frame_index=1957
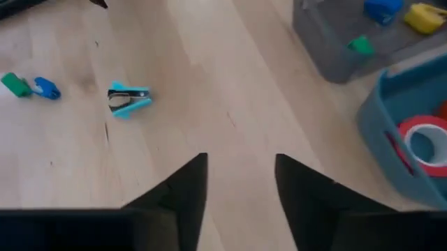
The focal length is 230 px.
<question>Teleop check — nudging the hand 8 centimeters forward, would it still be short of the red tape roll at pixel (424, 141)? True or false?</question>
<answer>True.</answer>
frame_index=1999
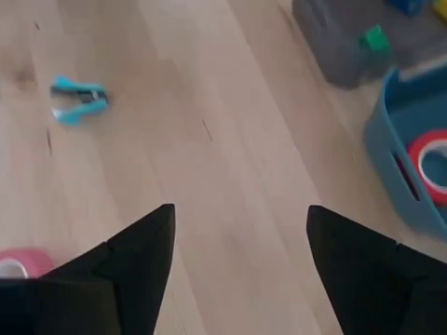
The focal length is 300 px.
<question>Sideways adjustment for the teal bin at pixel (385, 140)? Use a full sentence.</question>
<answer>The TCP must translate sideways to align with the teal bin at pixel (385, 140), by 11.6 centimeters to the right.</answer>
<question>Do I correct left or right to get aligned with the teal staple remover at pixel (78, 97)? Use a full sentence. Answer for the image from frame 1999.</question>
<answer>Aligning the TCP with the teal staple remover at pixel (78, 97) requires a shift to the left.</answer>
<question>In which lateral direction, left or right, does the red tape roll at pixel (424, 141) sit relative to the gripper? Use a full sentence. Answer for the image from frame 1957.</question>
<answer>With respect to the fingers, the red tape roll at pixel (424, 141) is located on the right.</answer>
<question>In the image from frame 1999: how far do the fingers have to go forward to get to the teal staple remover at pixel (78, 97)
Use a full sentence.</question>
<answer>The fingertips would come level with the teal staple remover at pixel (78, 97) after a forward move of 22.6 centimeters.</answer>
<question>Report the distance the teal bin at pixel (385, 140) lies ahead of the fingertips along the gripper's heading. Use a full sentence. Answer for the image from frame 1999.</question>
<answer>The gripper's remaining advance to be level with the teal bin at pixel (385, 140) is 12.2 centimeters.</answer>
